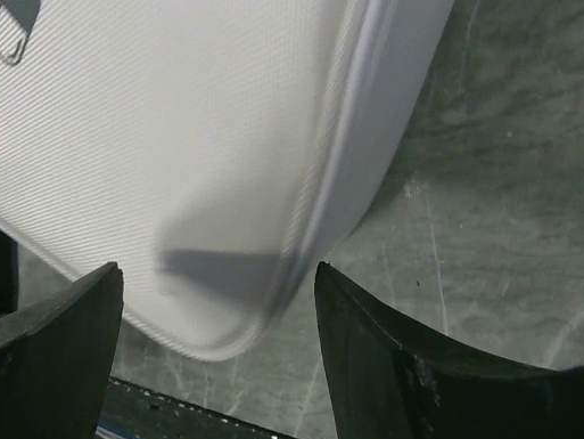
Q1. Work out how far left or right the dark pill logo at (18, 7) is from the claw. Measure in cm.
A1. left: 7.2

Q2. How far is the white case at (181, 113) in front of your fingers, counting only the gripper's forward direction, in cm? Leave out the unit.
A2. 2.8

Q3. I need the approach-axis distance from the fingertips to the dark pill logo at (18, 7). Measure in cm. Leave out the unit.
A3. 7.7

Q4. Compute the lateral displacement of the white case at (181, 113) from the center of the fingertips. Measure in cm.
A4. left: 1.1

